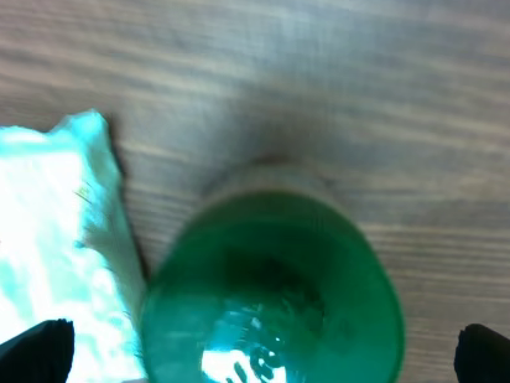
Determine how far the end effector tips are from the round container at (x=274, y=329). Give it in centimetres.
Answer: 1.4 centimetres
